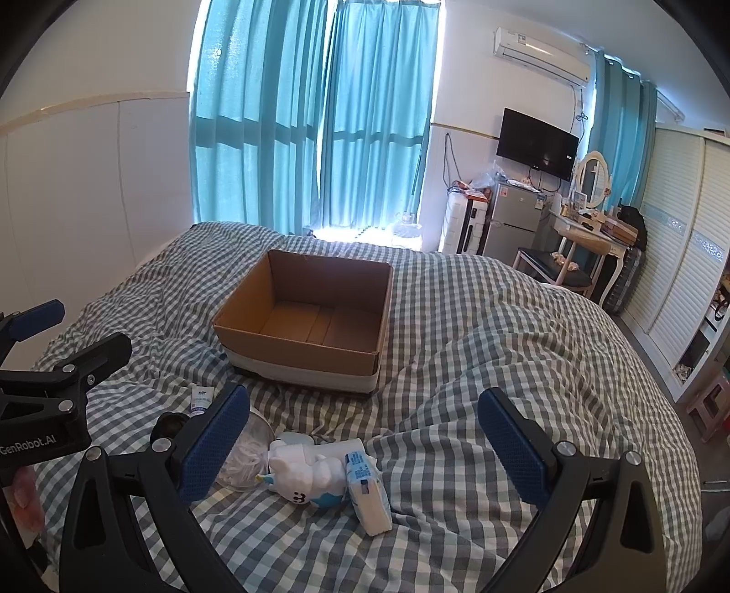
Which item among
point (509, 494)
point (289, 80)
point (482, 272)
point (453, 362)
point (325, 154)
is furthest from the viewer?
point (325, 154)

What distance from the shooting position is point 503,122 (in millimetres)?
1699

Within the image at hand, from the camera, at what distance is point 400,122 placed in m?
2.043

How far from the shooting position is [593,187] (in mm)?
1740

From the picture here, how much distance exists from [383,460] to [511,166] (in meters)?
2.446

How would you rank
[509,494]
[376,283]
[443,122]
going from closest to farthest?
1. [509,494]
2. [376,283]
3. [443,122]

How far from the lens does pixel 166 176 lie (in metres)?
0.721

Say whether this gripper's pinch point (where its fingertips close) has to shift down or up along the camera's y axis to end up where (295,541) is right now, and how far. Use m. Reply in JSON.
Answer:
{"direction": "down", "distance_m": 0.146}

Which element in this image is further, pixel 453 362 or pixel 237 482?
pixel 453 362

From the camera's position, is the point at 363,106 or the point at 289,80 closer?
the point at 289,80

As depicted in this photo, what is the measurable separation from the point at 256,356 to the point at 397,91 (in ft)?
8.136

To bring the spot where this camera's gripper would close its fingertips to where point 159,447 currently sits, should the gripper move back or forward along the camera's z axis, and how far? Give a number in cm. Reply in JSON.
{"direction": "back", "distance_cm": 7.3}

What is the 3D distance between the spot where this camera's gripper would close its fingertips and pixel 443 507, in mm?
149

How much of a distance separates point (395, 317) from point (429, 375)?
0.145m

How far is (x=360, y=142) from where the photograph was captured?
2.185 meters

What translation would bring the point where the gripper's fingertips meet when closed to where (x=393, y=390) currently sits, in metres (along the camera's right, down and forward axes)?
(0.038, 0.080, 0.248)

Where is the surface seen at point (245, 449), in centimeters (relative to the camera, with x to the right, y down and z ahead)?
(-11.5, 13.8, 22.9)

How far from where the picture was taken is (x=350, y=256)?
67.8 centimetres

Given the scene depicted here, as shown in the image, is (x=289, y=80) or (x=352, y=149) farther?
(x=352, y=149)

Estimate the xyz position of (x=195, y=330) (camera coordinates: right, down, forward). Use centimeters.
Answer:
(-30.6, 4.3, 44.0)

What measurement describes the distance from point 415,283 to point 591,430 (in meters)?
0.417

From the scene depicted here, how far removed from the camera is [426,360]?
0.423 m

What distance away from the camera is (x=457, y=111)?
71.42 inches

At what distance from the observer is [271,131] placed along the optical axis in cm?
137.5

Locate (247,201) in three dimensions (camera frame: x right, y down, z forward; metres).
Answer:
(-0.650, -0.573, 1.374)

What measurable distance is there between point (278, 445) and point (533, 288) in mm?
550

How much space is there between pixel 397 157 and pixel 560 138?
1.500 meters
